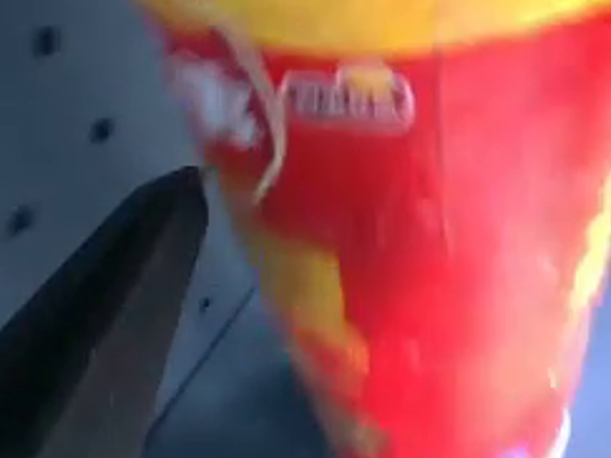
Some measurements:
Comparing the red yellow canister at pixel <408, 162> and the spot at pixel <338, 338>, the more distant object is the spot at pixel <338, 338>.
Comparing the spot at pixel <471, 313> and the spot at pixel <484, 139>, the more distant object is the spot at pixel <471, 313>.
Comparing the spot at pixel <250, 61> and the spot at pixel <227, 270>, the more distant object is the spot at pixel <227, 270>.
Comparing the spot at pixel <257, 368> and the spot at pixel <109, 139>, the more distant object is the spot at pixel <257, 368>.
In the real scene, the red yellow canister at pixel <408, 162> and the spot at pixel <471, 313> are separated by 0.030 m, point to point.
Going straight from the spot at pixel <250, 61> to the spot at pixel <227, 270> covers 0.170 m.
